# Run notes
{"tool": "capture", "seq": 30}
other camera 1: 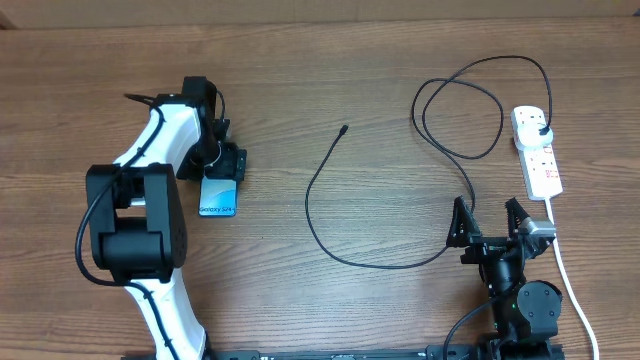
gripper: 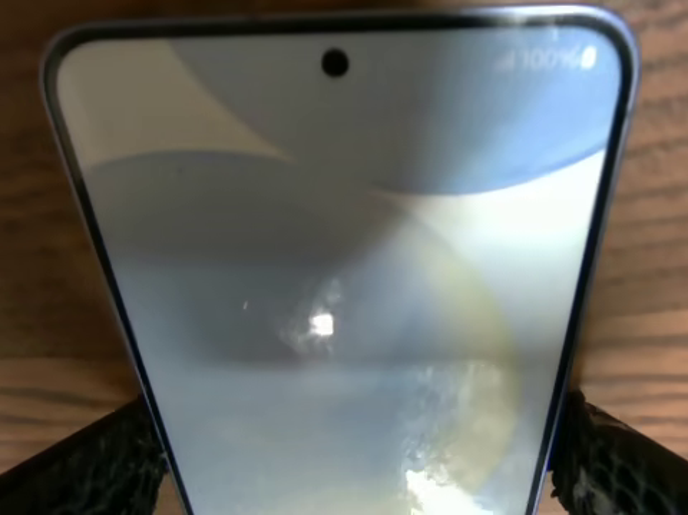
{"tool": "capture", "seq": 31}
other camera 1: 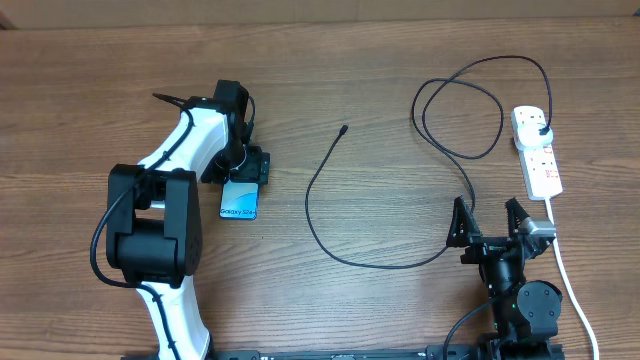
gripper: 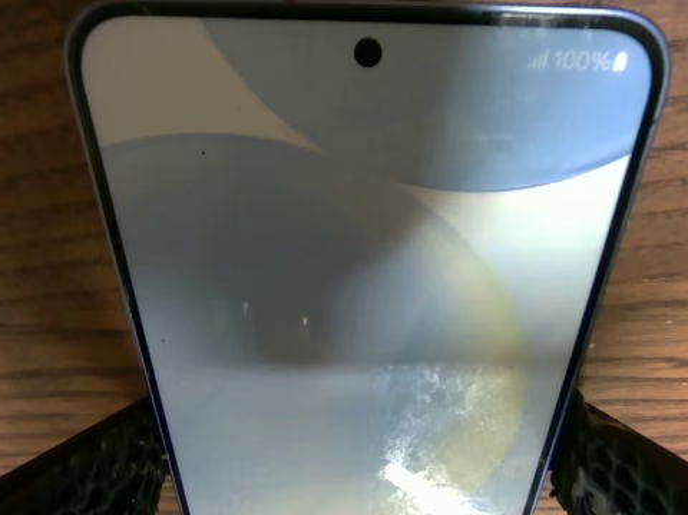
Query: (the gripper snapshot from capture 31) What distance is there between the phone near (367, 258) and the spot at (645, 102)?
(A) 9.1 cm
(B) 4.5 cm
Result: (B) 4.5 cm
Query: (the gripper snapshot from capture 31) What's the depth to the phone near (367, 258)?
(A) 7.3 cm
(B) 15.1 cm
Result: (A) 7.3 cm
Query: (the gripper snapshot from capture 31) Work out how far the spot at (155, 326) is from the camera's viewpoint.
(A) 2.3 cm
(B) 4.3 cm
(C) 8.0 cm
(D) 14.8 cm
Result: (C) 8.0 cm
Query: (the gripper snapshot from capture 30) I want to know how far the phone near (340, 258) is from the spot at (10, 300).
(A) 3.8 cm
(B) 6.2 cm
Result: (B) 6.2 cm
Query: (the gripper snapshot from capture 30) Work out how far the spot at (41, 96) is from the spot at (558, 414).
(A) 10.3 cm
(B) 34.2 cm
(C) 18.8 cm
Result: (A) 10.3 cm
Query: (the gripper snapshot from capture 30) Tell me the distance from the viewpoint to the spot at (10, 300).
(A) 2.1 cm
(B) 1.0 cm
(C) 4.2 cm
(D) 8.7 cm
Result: (D) 8.7 cm
